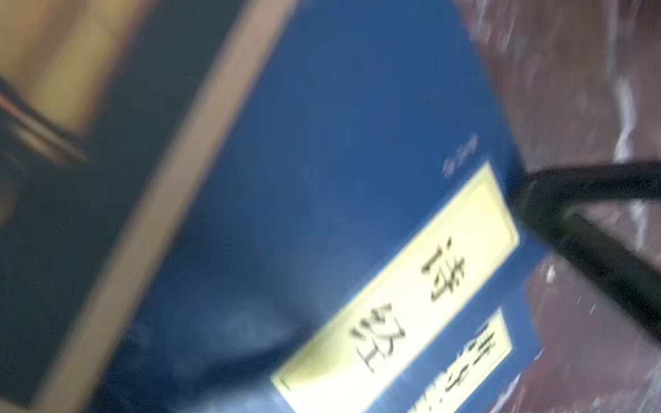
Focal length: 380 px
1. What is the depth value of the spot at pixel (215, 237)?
8.6 cm
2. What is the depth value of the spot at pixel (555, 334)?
20.9 cm
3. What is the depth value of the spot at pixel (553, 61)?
17.3 cm
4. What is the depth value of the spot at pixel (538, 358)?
20.5 cm
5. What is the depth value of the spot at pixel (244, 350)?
9.4 cm
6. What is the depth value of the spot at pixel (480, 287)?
13.5 cm
